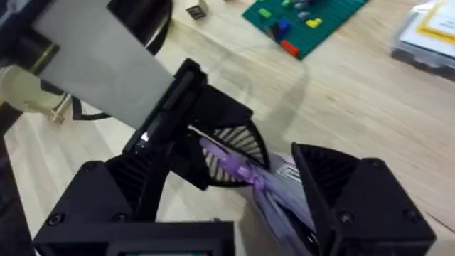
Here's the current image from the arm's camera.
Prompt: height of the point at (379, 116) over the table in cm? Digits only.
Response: 0.0

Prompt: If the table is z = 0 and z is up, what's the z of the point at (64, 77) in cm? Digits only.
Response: 25.1

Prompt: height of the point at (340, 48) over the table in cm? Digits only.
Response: 0.0

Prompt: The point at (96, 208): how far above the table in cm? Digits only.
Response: 25.9

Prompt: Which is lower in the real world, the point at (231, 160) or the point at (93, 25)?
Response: point at (231, 160)

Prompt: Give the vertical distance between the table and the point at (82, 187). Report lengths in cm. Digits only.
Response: 25.7

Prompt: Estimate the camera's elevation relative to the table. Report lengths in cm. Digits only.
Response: 32.5

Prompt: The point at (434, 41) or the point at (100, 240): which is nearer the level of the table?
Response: point at (434, 41)

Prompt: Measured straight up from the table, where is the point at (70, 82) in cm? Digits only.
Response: 24.6

